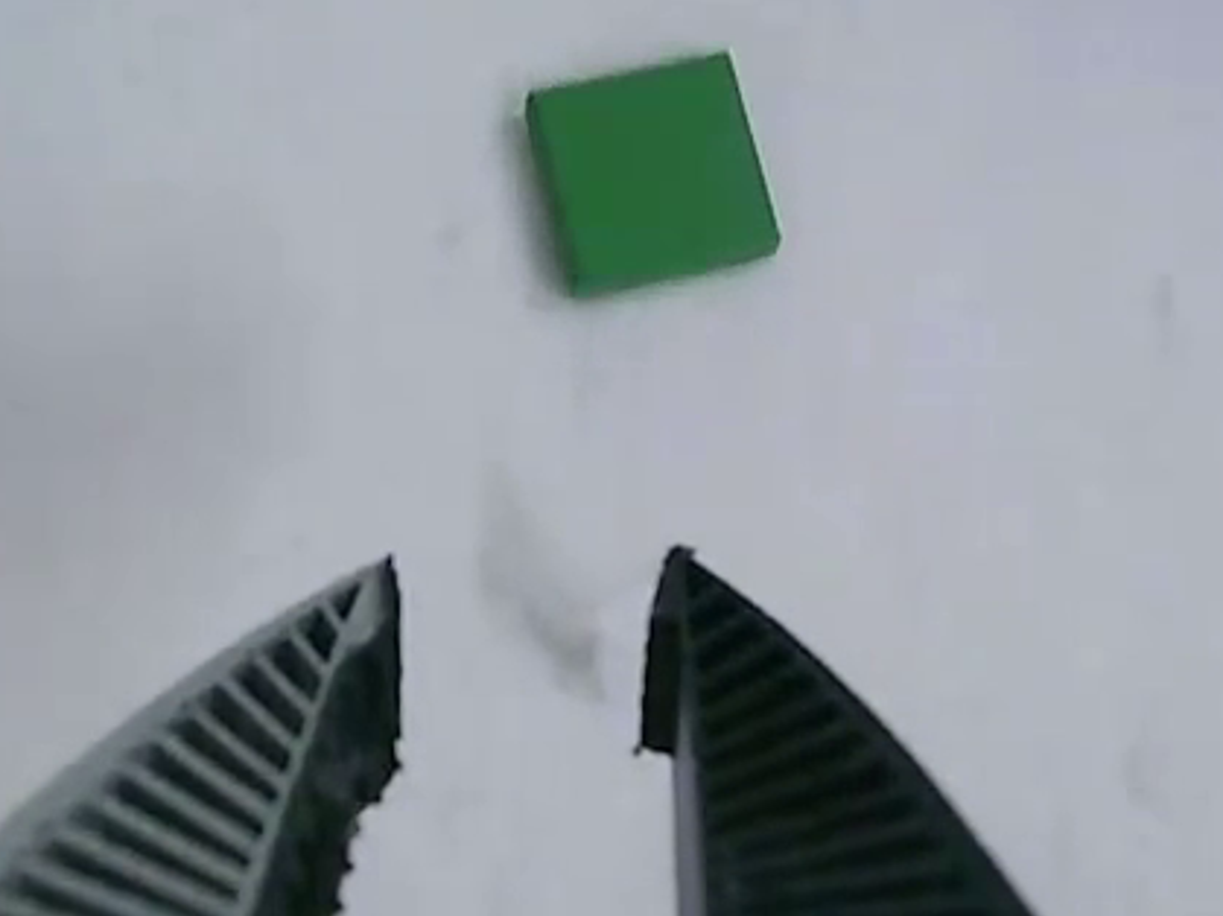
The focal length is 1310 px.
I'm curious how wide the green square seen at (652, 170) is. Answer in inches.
1.5 in.

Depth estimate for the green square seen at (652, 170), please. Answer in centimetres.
21.9 cm.

